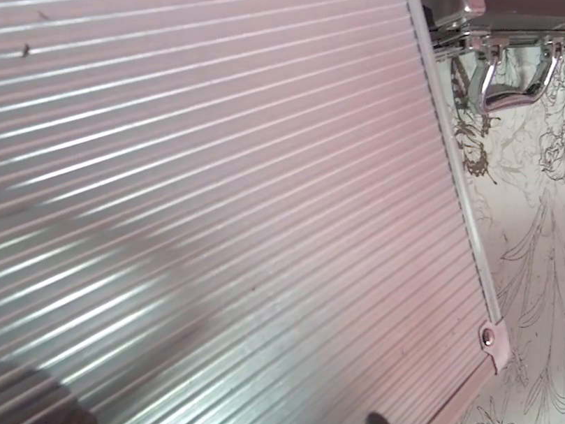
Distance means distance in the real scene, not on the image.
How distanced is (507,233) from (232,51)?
0.284 metres

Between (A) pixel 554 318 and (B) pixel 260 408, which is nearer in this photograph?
(B) pixel 260 408

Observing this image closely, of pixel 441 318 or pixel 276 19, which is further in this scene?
pixel 441 318

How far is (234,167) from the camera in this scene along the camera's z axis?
119 millimetres

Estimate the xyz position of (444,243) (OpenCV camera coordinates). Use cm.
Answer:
(5.8, 1.0, 18.2)

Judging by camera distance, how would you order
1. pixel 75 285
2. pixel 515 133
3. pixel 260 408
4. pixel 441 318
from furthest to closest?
pixel 515 133, pixel 441 318, pixel 260 408, pixel 75 285

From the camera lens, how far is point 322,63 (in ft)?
0.470

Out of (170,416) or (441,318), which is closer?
(170,416)

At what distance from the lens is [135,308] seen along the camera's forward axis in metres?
0.101

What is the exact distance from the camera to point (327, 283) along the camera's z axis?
0.455 feet

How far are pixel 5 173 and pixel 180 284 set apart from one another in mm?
44

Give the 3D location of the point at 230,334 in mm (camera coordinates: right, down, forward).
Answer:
(-14, 28, 117)

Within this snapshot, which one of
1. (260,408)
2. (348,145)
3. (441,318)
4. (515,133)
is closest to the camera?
(260,408)

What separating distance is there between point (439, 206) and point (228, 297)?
99 millimetres

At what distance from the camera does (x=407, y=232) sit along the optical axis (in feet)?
0.550

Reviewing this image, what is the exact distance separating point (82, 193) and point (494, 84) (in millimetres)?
324

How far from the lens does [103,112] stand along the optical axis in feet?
0.318

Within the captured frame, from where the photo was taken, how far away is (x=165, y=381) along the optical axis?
0.345 feet

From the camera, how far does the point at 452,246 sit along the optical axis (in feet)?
0.609

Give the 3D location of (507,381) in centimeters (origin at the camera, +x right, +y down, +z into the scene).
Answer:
(14.2, 10.1, 33.2)

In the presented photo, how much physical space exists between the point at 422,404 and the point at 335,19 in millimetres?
121

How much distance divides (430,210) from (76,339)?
5.08 inches

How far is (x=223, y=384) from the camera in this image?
0.115 m
